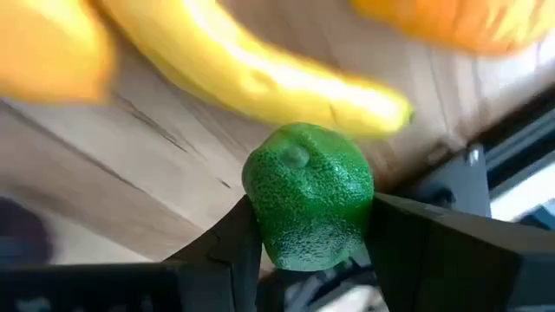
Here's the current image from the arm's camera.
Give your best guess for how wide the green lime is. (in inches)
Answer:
1.6
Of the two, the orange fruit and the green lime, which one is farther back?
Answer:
orange fruit
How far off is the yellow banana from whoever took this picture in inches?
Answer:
4.4
